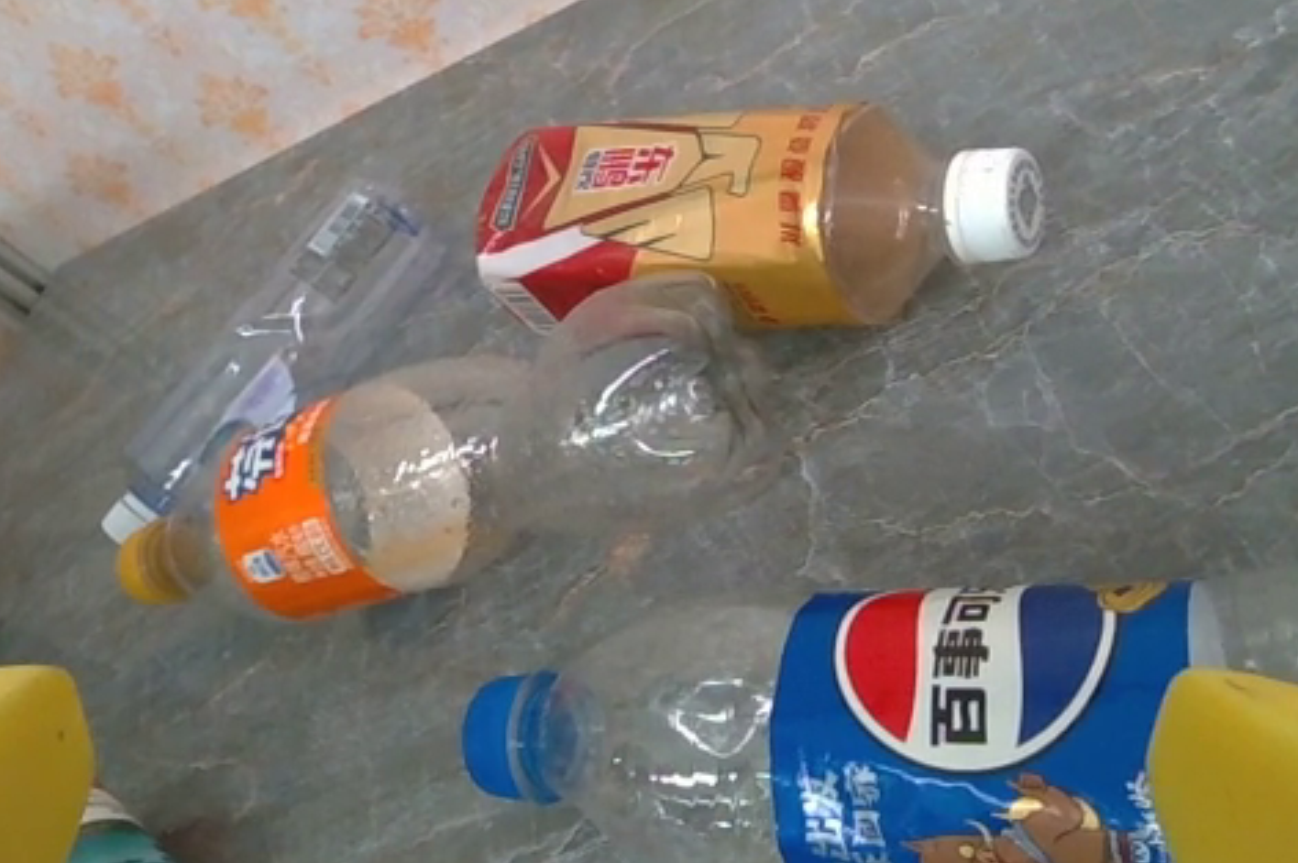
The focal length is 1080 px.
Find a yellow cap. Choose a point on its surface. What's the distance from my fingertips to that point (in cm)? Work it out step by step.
Where the fingertips would meet: at (620, 719), depth ≈ 9.3 cm
Yellow cap: at (144, 559), depth ≈ 39.2 cm
Ahead = object depth - fingertip depth = 39.2 - 9.3 = 29.9 cm
Right of the fingertips ≈ -17.3 cm
Down from the fingertips ≈ 5.4 cm
Total distance = sqrt(ahead^2 + right^2 + down^2) = sqrt(29.9^2 + (-17.3)^2 + 5.4^2) = 35.0 cm
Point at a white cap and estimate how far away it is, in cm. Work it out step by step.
Position in the image: (994, 193)
Edge pixels: (994, 149), (994, 259)
Apparent size = 259 - 149 = 110 px
Actual size ≈ 2.9 cm
Depth = focal length * actual size / apparent size = 1080 * 2.9 / 110 = 28.5 cm
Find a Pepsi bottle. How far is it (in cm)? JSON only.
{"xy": [908, 757], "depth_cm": 19.2}
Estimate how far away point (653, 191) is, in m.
0.327
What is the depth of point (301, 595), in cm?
34.0
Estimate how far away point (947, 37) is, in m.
0.392
